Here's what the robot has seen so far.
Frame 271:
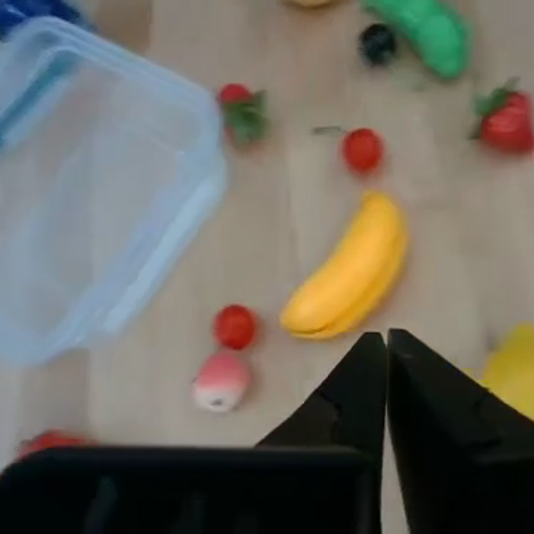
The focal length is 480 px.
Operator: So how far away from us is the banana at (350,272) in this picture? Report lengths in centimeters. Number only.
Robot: 24.8
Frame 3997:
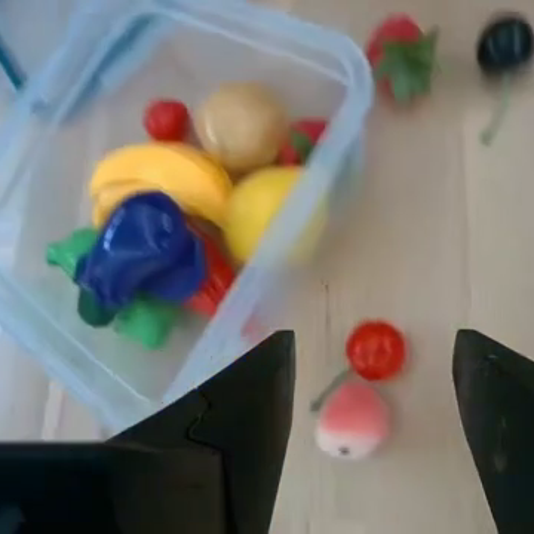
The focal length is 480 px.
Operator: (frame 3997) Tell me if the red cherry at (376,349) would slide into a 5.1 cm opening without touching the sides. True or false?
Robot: true
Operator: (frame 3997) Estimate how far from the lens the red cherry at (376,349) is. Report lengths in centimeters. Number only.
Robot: 19.8
